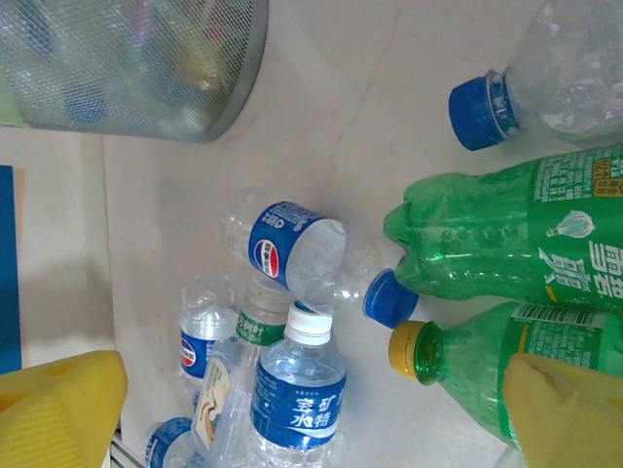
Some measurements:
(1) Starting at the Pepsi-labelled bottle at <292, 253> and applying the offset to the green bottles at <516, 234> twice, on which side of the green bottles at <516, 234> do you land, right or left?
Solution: right
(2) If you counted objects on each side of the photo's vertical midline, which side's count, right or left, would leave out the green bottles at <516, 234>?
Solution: left
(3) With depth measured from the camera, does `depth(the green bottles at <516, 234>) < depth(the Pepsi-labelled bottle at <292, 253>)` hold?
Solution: yes
